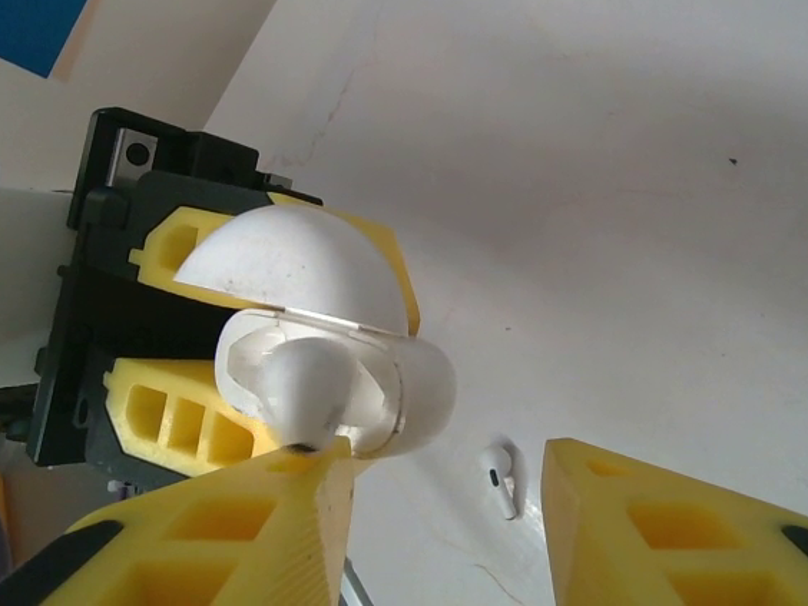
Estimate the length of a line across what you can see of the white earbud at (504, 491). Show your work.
Physical span ≈ 3.3 cm
Endpoints: (492, 446), (512, 518)
Span in pixels = √((512 - 492)² + (518 - 446)²) = 75 px
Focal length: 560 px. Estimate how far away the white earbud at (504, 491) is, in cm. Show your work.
Distance from the camera = focal length · physical span / span in pixels = 560 · 3.3 / 75 = 24.6 cm
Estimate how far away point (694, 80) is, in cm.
26.4
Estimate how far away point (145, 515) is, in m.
0.065
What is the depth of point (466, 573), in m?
0.264
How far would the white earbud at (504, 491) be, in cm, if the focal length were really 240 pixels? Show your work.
Distance from the camera = focal length · physical span / span in pixels = 240 · 3.3 / 75 = 10.6 cm
